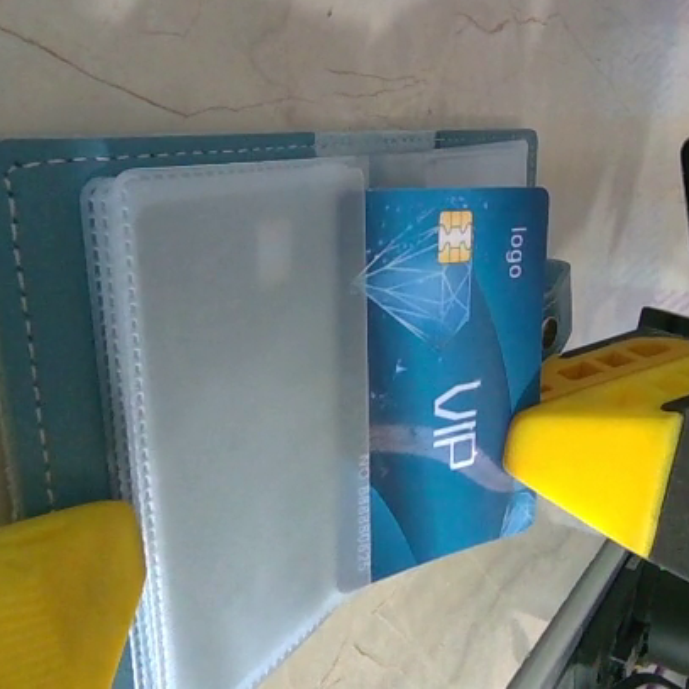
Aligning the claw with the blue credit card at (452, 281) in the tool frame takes 0.003 meters right and 0.012 meters up.
